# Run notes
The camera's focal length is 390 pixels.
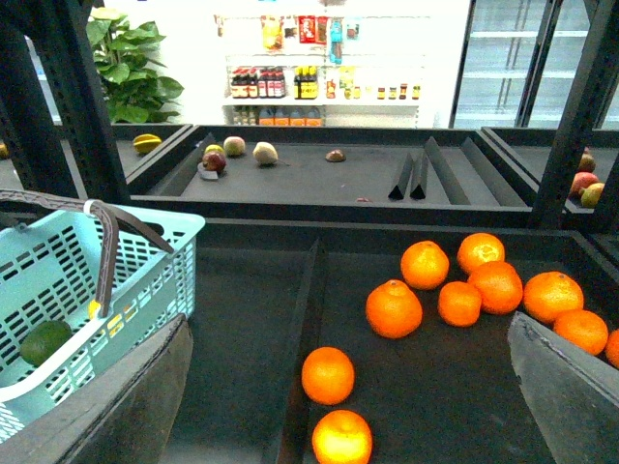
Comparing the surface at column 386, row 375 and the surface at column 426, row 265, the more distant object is the surface at column 426, row 265.
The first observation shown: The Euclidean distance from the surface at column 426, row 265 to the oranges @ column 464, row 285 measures 83 millimetres.
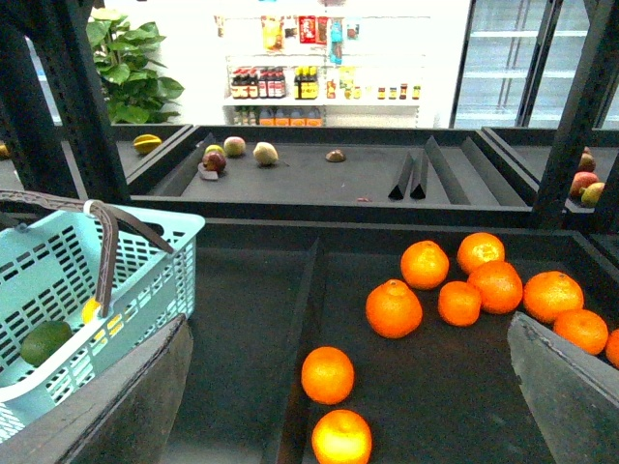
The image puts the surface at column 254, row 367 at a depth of 630 millimetres.
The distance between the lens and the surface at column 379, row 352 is 650 millimetres.
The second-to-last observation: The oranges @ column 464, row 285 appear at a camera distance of 690 millimetres.
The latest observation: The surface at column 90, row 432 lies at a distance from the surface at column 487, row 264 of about 767 millimetres.
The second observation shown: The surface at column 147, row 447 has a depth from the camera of 78 millimetres.
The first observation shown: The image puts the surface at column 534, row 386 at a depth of 88 millimetres.
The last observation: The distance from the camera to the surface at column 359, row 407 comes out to 560 millimetres.
